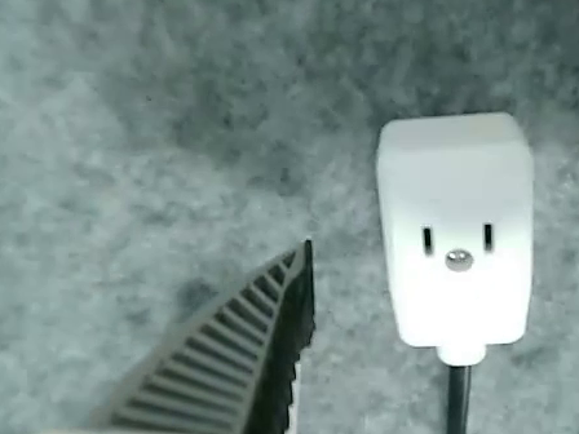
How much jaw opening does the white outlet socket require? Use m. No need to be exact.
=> 0.03 m.
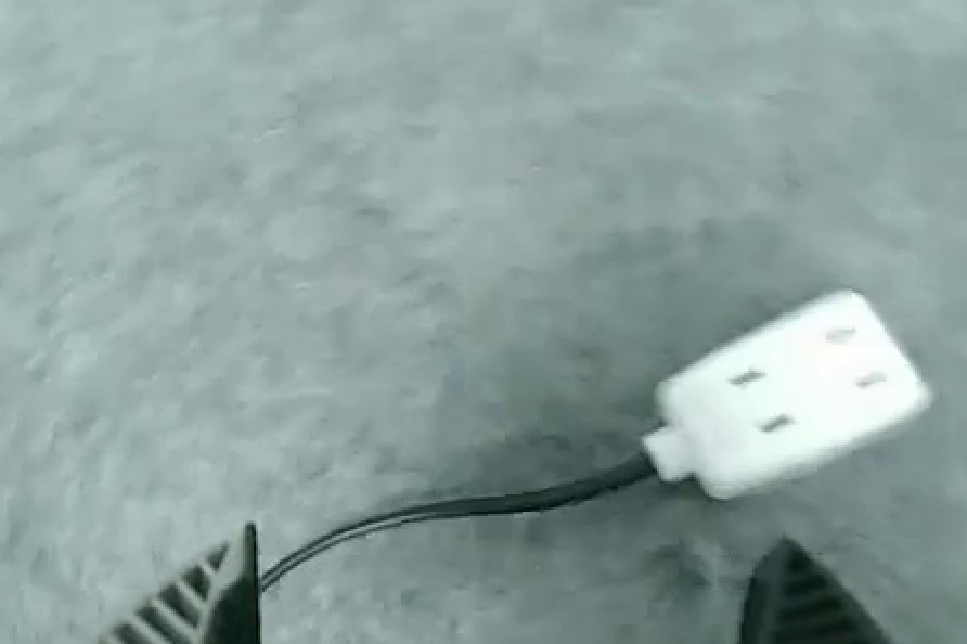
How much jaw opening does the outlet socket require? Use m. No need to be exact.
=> 0.03 m.
